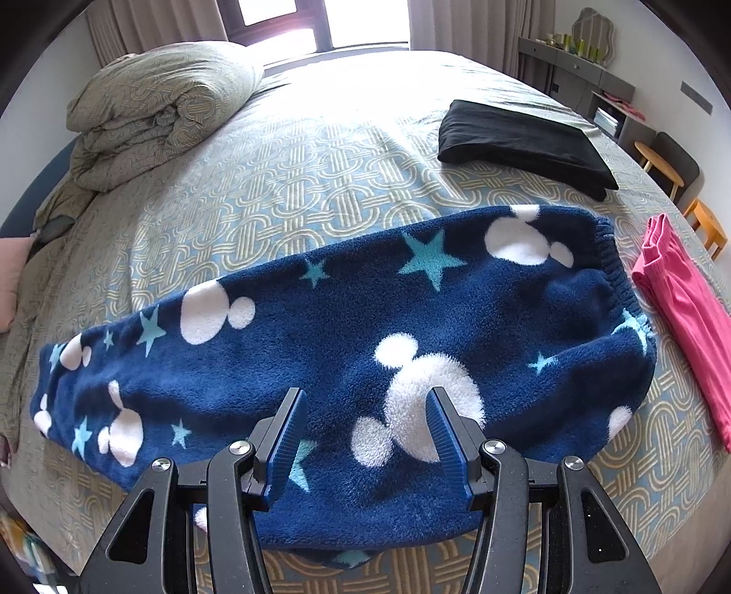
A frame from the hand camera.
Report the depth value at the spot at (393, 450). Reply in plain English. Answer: The distance between the lens and the spot at (393, 450) is 153 mm.
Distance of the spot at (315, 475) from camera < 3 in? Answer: No
